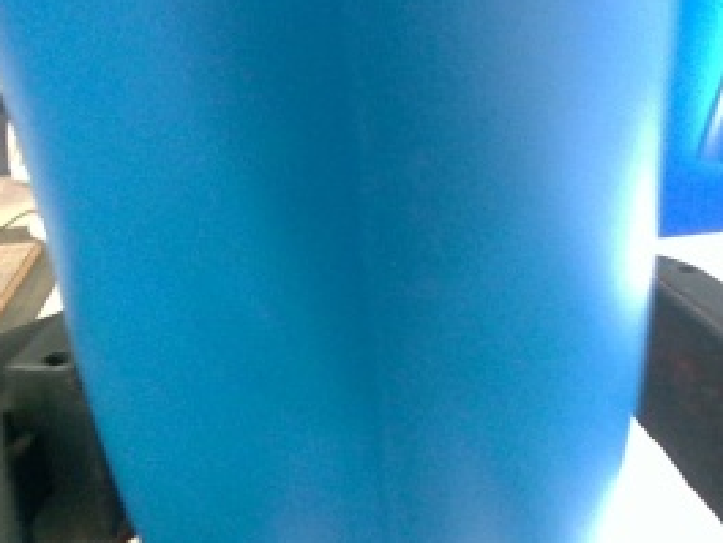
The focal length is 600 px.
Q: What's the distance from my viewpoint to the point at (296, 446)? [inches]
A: The depth is 2.0 inches.
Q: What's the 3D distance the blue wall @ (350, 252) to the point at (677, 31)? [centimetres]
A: Around 28.0 centimetres.
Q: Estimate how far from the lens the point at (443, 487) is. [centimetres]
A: Its depth is about 5.4 centimetres.
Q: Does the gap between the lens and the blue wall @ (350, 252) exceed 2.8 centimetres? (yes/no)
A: Yes
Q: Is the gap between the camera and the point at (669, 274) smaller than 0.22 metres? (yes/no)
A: Yes
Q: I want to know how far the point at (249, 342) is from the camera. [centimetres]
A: Maybe 4.7 centimetres.
